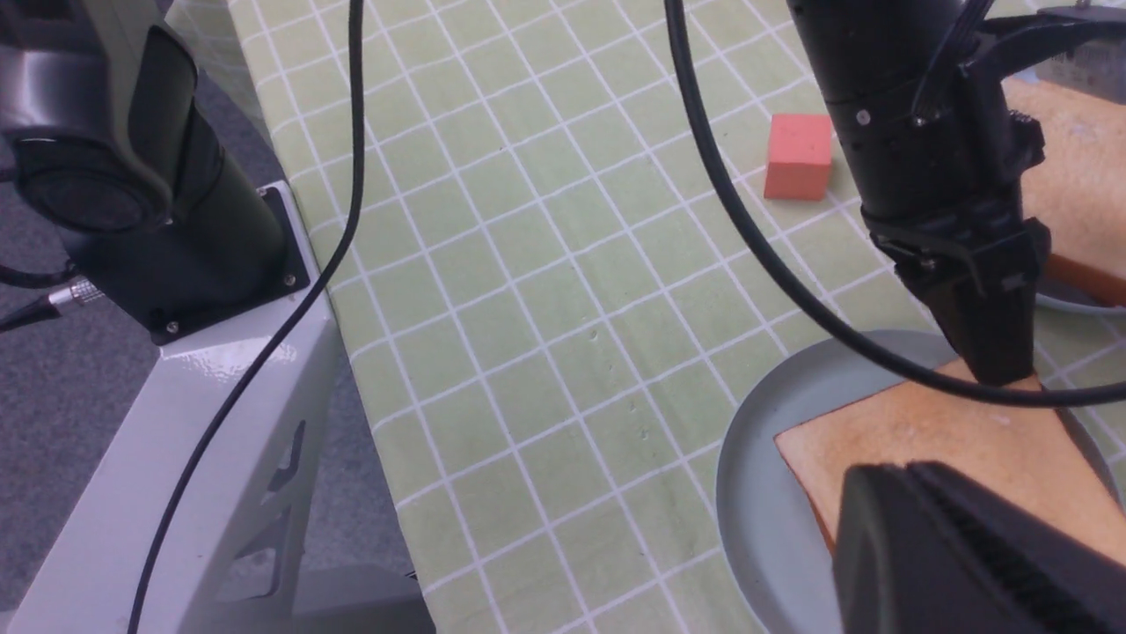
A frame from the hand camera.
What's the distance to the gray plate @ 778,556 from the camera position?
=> 0.397 m
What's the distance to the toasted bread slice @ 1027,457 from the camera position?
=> 0.356 m
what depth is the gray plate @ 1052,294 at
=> 0.432 m
